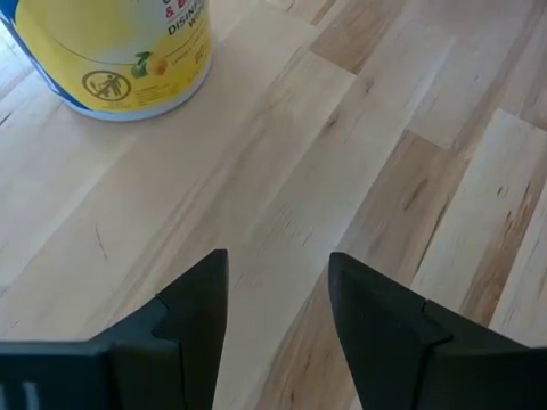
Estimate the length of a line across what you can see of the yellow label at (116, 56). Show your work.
Physical size ≈ 9.2 cm
Opposite edges: (34, 56), (209, 56)
Size in the image = 209 − 34 = 175 px
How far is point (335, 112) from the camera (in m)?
0.23
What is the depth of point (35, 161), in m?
0.22
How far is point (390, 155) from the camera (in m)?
0.23
